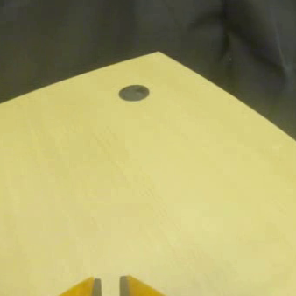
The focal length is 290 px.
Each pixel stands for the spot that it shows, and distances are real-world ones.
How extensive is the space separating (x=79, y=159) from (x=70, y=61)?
0.34 metres

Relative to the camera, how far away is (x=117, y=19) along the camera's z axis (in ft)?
2.04

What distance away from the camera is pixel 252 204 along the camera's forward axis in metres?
0.33

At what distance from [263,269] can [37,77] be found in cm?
60.9

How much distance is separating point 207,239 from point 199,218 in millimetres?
32

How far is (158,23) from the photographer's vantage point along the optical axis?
673 millimetres

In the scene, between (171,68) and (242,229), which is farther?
(171,68)

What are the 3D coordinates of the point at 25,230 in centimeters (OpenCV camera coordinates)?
(-15.4, 11.9, 31.8)

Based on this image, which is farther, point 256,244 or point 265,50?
point 265,50

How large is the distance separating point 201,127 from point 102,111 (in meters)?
0.18

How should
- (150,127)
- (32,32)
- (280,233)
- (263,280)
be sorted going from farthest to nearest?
1. (32,32)
2. (150,127)
3. (280,233)
4. (263,280)

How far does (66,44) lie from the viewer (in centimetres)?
59.3

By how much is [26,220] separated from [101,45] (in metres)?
0.50

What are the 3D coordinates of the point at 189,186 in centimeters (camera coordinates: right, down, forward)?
(5.5, 5.5, 36.0)

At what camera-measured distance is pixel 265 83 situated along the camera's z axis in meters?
0.66

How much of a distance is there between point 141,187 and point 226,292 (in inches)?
7.22

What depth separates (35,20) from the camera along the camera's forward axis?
51.6 cm

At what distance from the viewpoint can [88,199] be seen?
1.163 feet

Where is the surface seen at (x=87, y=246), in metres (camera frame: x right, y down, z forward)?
(-0.068, 0.129, 0.301)

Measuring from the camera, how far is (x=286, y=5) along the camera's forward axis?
49.7 cm

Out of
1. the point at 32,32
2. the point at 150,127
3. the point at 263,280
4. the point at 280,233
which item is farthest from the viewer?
the point at 32,32

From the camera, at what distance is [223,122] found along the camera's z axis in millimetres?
454

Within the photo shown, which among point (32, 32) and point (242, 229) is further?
point (32, 32)
